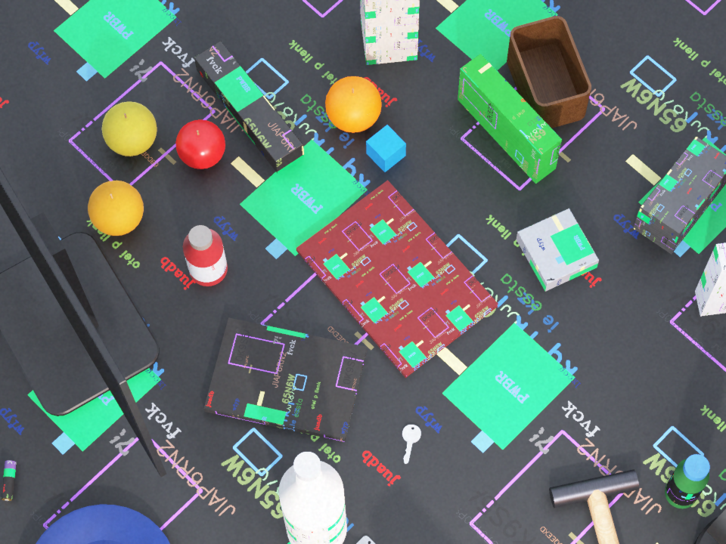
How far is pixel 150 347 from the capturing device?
2.341m

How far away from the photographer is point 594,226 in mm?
2408

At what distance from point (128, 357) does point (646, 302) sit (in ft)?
2.256

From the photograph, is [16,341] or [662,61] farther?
[662,61]

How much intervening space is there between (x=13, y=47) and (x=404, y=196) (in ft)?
1.959

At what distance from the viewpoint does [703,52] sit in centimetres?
250.4

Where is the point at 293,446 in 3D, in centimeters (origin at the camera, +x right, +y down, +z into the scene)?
(-9.0, 22.5, 229.9)

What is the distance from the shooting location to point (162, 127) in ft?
8.105

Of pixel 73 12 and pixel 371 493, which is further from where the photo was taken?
pixel 73 12

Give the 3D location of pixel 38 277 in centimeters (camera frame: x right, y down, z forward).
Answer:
(-43.3, 0.8, 237.9)

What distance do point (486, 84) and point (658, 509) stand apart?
603 mm

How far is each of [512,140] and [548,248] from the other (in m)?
0.157

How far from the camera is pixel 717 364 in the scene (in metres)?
2.333

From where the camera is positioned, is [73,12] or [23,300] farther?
[73,12]

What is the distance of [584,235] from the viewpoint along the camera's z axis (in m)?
2.372

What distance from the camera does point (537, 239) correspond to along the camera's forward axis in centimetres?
237.0

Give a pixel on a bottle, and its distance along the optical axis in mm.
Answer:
(313,502), 2045 mm

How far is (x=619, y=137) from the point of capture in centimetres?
245.7
